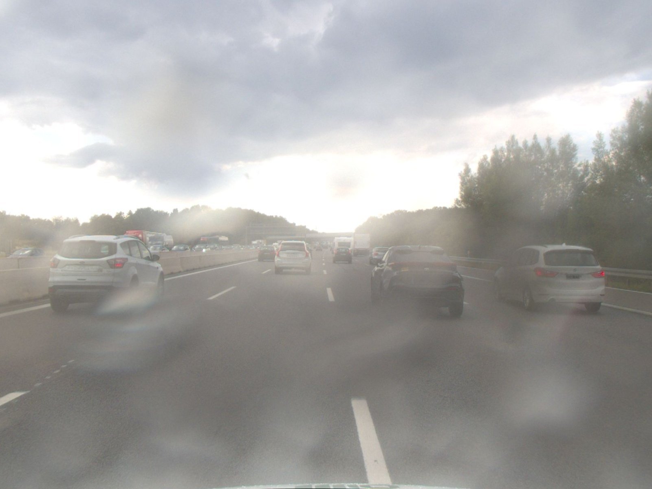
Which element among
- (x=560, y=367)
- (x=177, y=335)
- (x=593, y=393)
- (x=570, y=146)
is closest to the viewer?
(x=593, y=393)

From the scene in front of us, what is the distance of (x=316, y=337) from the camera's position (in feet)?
37.1

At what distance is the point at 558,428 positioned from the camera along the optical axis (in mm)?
5773

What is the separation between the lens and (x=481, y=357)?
934cm

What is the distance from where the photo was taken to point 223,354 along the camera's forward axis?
937 cm

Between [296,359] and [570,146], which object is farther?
[570,146]

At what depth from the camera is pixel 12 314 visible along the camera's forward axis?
47.3ft

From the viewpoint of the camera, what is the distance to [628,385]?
25.3 feet

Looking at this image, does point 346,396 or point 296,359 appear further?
point 296,359

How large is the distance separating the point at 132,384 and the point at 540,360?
18.5ft

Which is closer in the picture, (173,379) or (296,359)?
(173,379)

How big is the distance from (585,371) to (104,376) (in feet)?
19.4

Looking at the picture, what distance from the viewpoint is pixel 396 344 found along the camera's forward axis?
1057cm

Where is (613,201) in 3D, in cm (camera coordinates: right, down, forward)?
(1485, -210, 3428)

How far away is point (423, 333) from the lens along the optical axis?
1221cm

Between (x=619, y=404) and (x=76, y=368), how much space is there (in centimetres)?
627

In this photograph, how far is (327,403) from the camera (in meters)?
6.57

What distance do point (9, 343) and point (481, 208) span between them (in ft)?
181

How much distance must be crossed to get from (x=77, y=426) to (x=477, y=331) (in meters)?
8.42

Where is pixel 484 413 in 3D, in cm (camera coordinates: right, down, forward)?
(148, 150, 620)

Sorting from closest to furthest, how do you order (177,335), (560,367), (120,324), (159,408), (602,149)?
(159,408) < (560,367) < (177,335) < (120,324) < (602,149)

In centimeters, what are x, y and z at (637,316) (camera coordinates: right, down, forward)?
(713, 156, 1523)

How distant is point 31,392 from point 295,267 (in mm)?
27059
